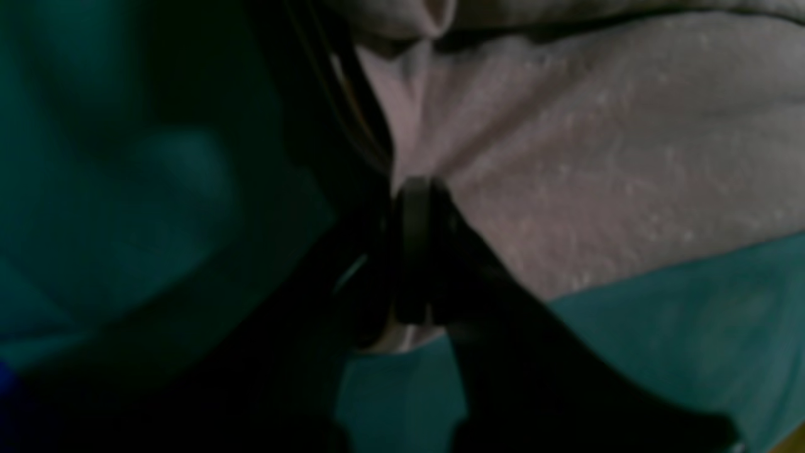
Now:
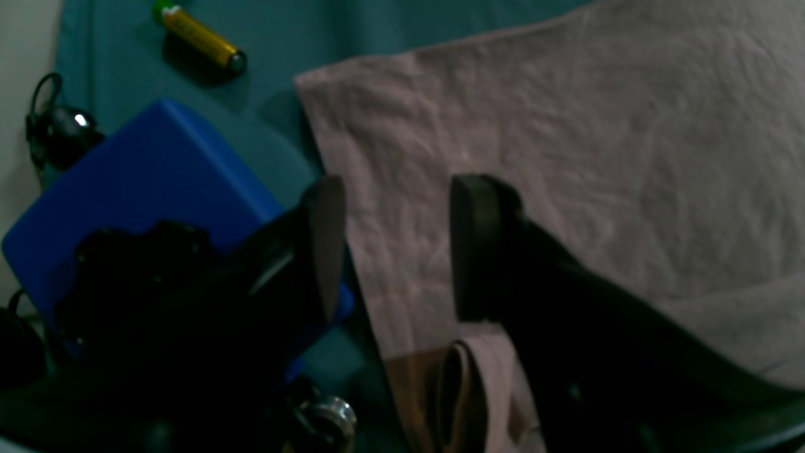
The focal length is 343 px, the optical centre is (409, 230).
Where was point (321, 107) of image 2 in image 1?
out of view
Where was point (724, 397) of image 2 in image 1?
on the gripper
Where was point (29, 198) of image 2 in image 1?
out of view
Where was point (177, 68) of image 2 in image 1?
out of view
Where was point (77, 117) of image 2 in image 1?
out of view
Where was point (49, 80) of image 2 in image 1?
out of view
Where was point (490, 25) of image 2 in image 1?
out of view
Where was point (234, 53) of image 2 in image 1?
out of view
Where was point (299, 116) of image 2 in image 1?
out of view
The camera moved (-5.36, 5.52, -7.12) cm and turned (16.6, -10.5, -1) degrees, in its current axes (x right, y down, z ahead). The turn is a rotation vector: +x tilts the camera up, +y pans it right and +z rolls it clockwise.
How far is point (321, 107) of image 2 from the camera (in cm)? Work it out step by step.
Match in image 1: out of view, so can't triangulate
Depth by eye ≈ 18.0 cm
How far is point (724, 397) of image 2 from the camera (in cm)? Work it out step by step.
Match in image 1: it moves with the camera, so can't triangulate
Depth by eye ≈ 4.3 cm
